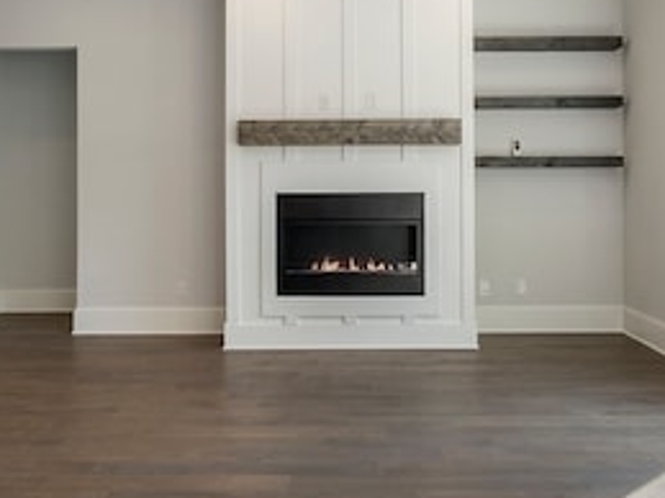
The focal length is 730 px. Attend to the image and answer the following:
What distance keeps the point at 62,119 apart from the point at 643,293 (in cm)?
514

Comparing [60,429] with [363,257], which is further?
[363,257]

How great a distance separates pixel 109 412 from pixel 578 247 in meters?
3.67

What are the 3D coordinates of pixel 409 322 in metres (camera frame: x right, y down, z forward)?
(0.56, 0.51, 5.31)

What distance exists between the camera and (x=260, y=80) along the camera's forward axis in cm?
524

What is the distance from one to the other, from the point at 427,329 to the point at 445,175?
1.12 m

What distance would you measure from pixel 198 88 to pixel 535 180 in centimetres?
277

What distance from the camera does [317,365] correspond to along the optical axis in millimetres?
4844

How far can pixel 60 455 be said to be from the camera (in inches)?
129

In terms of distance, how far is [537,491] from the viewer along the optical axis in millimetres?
2811

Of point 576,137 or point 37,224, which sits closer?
point 576,137

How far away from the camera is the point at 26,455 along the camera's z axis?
3288mm

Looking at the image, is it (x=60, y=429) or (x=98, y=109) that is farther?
(x=98, y=109)

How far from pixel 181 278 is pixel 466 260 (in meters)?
2.26

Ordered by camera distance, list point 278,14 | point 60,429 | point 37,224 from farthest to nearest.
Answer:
point 37,224 > point 278,14 > point 60,429

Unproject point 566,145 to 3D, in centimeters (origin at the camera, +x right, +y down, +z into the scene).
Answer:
(184, -83, 562)

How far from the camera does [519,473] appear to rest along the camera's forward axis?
9.79ft

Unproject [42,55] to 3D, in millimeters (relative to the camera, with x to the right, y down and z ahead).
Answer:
(-2628, -1782, 6621)

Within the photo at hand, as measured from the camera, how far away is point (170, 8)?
5.76 meters

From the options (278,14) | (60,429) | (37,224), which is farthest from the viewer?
(37,224)

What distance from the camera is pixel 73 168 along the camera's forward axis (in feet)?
22.0

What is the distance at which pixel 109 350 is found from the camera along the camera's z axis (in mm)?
5342

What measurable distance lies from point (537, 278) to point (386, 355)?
4.84 ft
